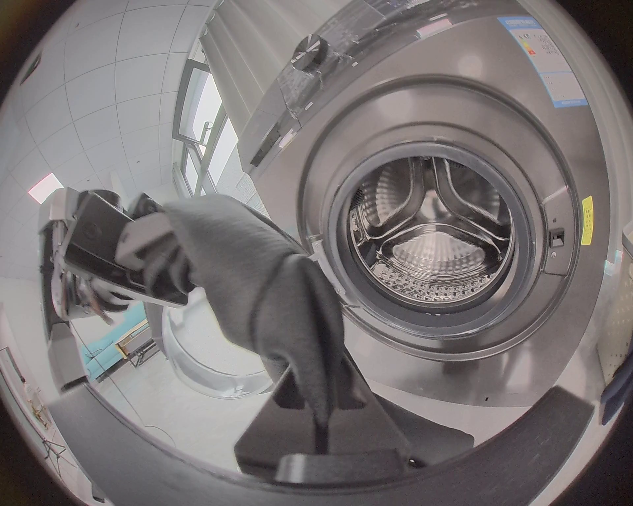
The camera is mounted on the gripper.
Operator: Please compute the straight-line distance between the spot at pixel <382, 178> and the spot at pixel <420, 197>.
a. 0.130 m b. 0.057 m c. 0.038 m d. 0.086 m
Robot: a
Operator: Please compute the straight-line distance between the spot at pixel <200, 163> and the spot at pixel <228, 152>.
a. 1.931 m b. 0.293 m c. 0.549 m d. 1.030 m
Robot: d
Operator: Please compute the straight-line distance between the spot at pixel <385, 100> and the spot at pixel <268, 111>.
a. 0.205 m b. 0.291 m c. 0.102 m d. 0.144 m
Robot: a
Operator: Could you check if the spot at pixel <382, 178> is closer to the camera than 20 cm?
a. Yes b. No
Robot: b
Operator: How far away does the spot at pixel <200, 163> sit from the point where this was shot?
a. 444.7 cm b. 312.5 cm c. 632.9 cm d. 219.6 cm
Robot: d
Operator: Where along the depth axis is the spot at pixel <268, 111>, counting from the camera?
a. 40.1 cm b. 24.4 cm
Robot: b
